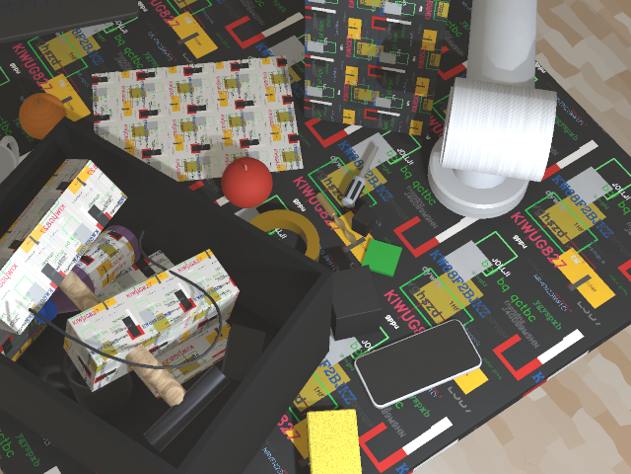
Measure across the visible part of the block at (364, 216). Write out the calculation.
Physical span ≈ 3.9 cm
Edges: (356, 232), (370, 208)
Span in the image = √((370 − 356)² + (232 − 208)²) = 28 px
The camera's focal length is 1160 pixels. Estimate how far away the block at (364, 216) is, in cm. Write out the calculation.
Depth = focal length × physical span ÷ span in the image = 1160 × 3.9 ÷ 28 = 161.6 cm
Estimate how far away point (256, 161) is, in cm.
161.0
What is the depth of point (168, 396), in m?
1.299
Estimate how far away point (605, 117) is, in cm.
252.9
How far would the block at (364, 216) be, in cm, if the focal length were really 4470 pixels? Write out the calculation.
Depth = focal length × physical span ÷ span in the image = 4470 × 3.9 ÷ 28 = 622.6 cm
